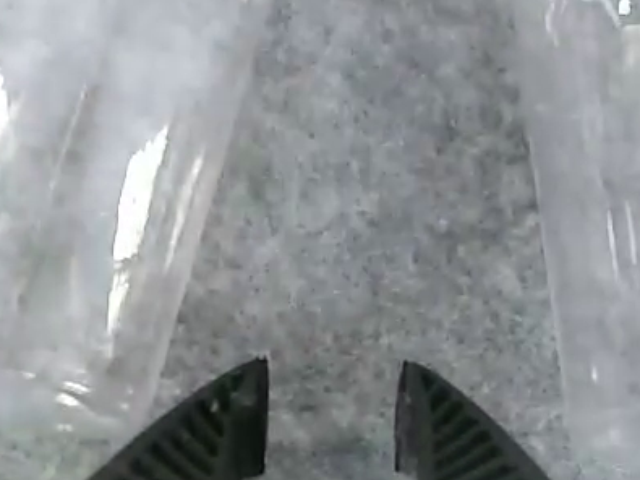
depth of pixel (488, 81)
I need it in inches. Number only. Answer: 5.7
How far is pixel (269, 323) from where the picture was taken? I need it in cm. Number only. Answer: 13.5
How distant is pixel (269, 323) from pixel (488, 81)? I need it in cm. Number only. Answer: 6.4
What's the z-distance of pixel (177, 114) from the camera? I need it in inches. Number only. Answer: 5.3
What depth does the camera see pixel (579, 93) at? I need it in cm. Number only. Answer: 14.9
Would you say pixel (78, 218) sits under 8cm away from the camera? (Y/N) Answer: N
